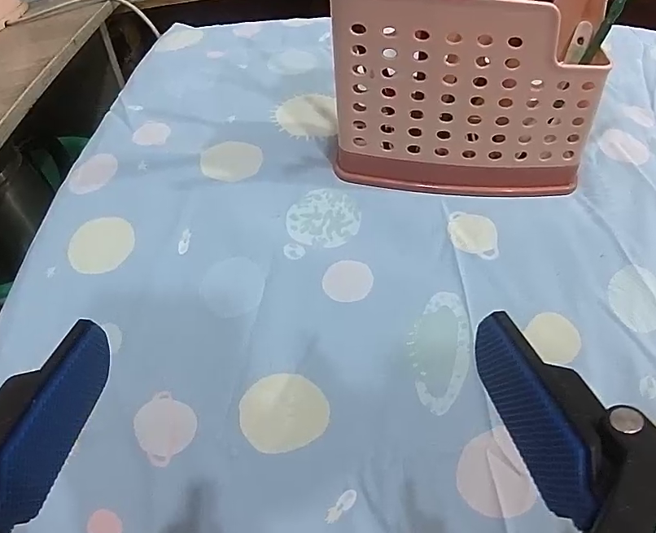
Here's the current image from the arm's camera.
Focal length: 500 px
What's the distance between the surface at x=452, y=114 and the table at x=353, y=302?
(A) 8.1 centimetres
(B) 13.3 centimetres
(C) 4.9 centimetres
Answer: (B) 13.3 centimetres
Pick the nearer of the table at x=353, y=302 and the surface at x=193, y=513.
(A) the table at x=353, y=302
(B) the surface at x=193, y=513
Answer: (B) the surface at x=193, y=513
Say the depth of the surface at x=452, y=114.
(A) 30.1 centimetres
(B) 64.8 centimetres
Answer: (A) 30.1 centimetres
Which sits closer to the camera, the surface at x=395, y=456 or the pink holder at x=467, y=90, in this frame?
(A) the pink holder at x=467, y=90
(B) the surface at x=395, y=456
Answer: (B) the surface at x=395, y=456
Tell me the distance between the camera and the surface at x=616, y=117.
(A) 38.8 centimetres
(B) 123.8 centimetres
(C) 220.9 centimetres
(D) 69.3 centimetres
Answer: (A) 38.8 centimetres
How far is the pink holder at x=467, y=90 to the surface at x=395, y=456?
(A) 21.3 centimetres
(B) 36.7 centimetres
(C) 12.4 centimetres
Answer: (A) 21.3 centimetres
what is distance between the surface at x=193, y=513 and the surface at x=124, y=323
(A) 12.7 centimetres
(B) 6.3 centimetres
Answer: (A) 12.7 centimetres
